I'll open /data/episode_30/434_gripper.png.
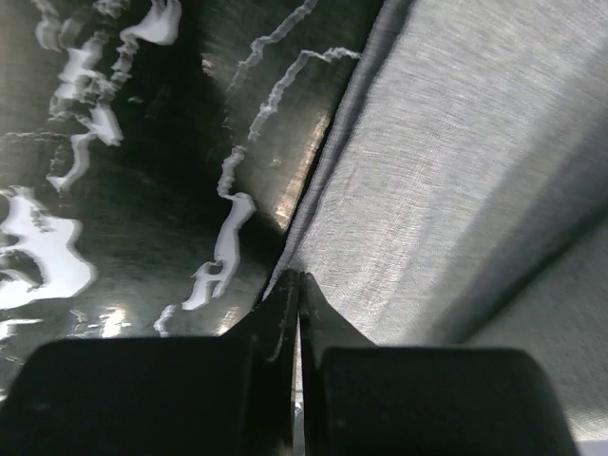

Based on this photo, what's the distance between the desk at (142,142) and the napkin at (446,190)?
about 12.1cm
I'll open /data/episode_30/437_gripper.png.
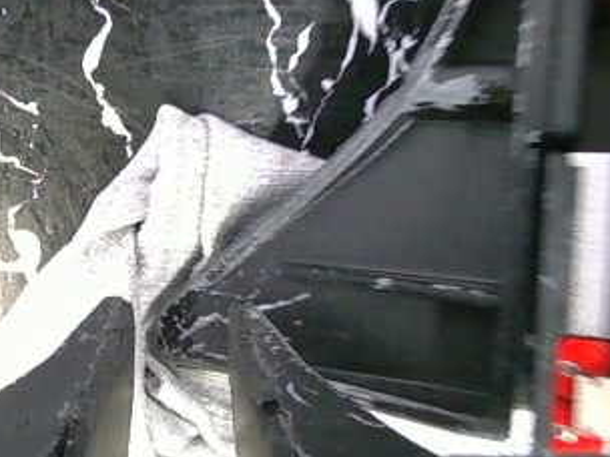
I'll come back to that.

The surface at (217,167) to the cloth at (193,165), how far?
about 0.6cm
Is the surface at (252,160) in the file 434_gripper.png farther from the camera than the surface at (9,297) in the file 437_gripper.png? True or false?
false
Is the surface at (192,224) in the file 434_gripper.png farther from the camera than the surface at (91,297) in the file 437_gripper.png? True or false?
false
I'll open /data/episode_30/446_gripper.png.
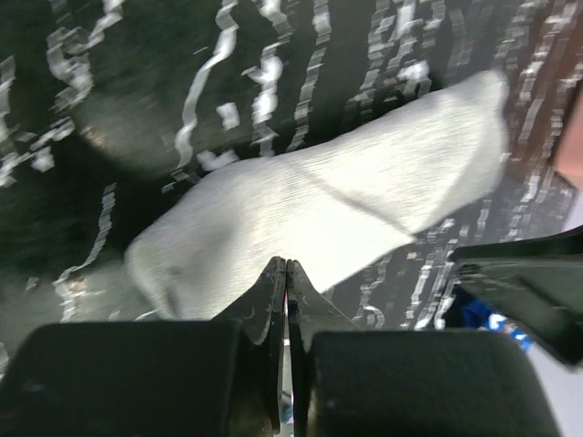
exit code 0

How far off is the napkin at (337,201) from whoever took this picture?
about 19.0cm
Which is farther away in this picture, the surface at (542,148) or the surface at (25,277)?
the surface at (542,148)
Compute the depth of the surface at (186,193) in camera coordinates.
about 15.8cm
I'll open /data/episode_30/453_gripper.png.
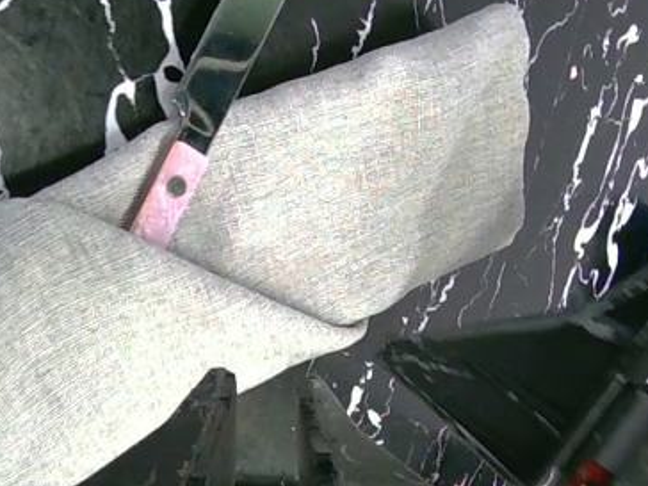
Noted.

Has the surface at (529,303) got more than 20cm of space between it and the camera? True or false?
true
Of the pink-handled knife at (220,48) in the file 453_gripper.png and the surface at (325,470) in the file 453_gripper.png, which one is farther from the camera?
the pink-handled knife at (220,48) in the file 453_gripper.png
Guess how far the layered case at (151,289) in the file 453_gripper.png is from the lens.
about 18.4cm
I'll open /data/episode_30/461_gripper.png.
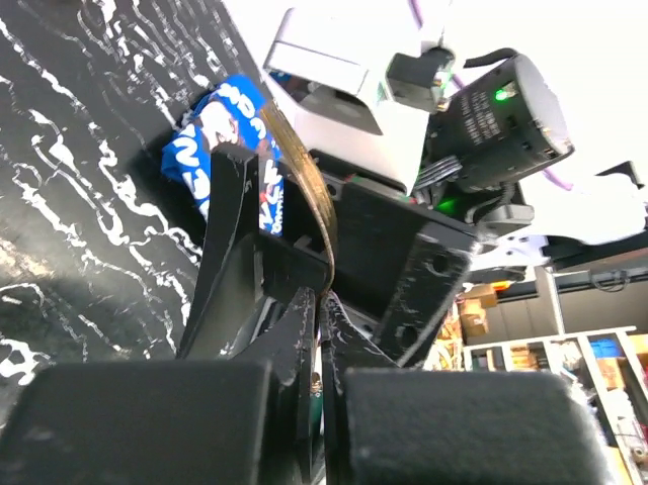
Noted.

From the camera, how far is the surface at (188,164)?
about 39.5cm
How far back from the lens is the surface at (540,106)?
about 18.2cm
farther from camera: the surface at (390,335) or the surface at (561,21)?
the surface at (561,21)
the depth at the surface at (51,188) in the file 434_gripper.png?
about 9.7cm
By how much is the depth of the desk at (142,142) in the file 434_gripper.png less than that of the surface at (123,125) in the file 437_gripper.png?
8.8cm
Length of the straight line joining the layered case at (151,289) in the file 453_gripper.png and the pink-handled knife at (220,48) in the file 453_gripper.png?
about 7.2cm
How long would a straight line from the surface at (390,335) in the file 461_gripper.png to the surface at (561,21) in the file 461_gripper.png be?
about 62.0cm
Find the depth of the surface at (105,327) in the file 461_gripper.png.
about 31.5cm
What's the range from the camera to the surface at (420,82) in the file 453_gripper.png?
about 23.7cm
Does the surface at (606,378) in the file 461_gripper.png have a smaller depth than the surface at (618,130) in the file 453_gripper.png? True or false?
false
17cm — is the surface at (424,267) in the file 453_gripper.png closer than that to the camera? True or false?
false
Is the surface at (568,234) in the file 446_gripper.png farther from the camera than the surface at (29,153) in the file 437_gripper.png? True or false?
true
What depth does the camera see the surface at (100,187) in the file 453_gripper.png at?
about 18.2cm
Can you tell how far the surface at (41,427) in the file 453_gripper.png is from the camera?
about 17.3cm
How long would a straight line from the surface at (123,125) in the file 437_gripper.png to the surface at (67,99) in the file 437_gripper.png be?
about 1.5cm
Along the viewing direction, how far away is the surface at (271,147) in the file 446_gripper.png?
about 17.9cm
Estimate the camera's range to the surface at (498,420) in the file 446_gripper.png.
about 2.9cm
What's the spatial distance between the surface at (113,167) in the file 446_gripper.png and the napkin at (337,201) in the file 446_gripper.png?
about 10.8cm
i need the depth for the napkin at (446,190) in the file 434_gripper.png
about 16.0cm
